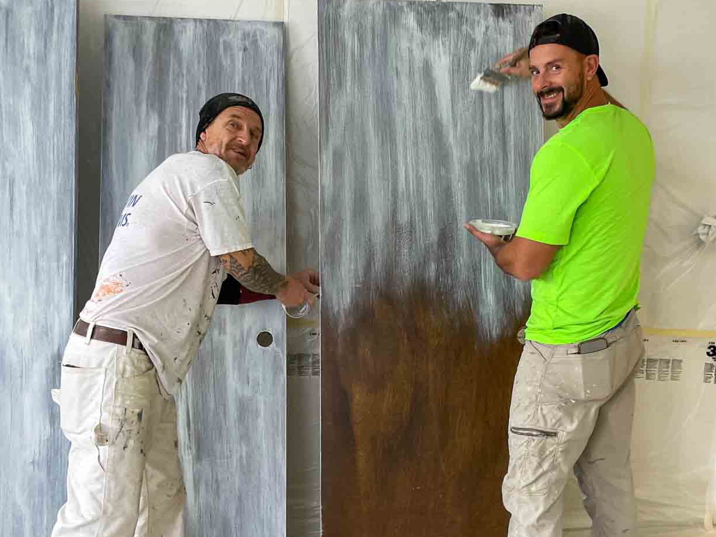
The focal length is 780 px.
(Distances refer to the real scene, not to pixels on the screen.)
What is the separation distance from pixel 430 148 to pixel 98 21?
44.1 inches

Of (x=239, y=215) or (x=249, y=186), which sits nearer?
(x=239, y=215)

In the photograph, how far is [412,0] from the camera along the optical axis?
7.99 ft

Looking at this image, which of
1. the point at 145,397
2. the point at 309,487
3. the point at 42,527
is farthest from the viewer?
the point at 309,487

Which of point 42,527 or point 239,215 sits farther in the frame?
point 42,527

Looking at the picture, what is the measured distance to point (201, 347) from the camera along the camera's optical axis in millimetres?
2356

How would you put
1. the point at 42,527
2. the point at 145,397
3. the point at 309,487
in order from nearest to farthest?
the point at 145,397, the point at 42,527, the point at 309,487

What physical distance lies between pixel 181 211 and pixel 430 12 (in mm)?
1025

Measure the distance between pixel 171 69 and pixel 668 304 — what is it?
1862 millimetres

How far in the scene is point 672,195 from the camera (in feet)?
8.94

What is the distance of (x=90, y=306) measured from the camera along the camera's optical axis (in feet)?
6.34

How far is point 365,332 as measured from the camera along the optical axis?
2341 millimetres

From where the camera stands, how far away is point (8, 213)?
230 centimetres

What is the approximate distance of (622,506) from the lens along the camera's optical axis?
212cm

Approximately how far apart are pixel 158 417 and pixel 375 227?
0.82m

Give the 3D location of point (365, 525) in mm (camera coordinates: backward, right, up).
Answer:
(-2343, 23, -780)

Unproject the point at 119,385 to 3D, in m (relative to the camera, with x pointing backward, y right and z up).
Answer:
(-1.87, -0.56, -0.28)

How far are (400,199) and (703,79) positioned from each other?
1.22 metres

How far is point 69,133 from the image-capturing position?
7.64ft

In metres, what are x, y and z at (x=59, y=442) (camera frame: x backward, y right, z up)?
(-2.29, -0.86, -0.50)

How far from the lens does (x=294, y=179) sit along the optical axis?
2.59 metres

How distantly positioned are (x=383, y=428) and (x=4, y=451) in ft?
3.57
